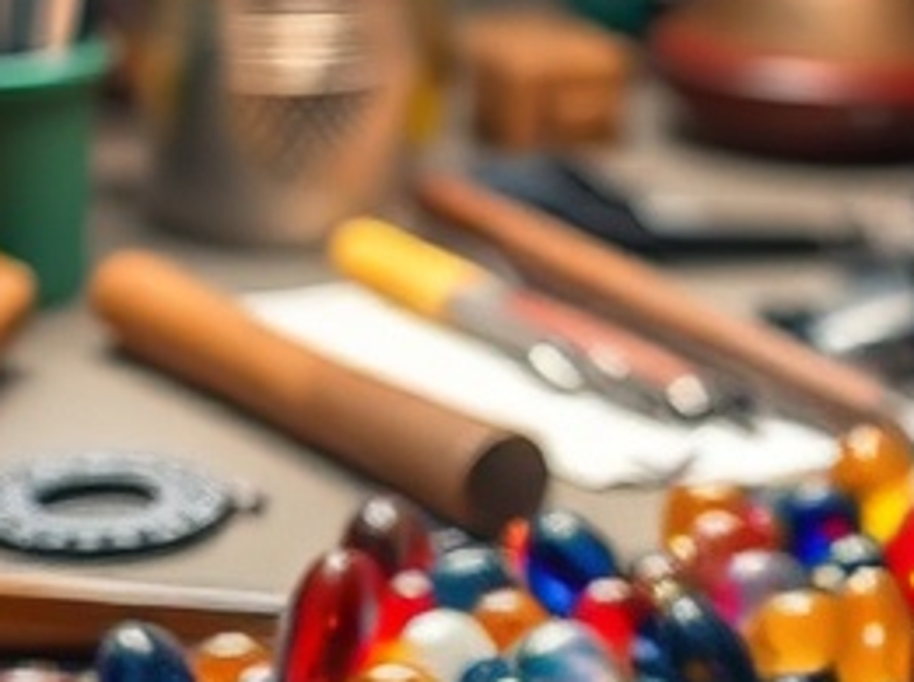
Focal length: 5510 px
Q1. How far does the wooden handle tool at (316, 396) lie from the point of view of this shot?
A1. 871mm

